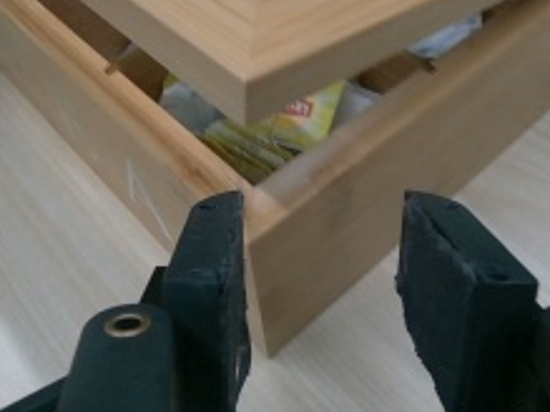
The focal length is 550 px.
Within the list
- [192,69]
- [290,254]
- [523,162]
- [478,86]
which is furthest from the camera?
[523,162]

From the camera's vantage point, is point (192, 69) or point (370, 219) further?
point (370, 219)

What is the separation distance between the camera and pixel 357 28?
11.6 cm

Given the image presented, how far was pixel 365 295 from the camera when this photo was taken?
20.2 centimetres

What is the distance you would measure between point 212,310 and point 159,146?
8.7 cm

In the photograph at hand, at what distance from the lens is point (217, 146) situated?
161mm

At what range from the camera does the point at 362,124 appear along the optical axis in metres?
0.151

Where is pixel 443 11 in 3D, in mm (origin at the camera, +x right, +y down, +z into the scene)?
(41, -48, 132)

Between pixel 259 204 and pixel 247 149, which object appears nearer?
pixel 259 204

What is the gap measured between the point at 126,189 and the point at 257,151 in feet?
0.238

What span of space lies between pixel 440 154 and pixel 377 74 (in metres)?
0.035

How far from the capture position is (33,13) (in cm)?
19.2

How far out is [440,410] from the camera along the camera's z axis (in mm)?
176

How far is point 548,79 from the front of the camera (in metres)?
0.223

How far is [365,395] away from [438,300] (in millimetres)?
110

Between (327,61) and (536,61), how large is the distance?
0.399 ft

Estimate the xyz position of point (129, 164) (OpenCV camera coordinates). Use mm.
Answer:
(-49, -14, 182)

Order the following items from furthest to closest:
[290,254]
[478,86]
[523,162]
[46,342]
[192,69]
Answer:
[523,162] > [46,342] > [478,86] > [290,254] > [192,69]

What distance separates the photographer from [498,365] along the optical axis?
73mm

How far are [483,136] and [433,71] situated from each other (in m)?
0.057

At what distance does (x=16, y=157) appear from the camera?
25.4 centimetres

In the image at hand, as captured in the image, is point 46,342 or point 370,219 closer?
point 370,219

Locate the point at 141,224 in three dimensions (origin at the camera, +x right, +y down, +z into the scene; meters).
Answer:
(-0.055, 0.008, 0.227)
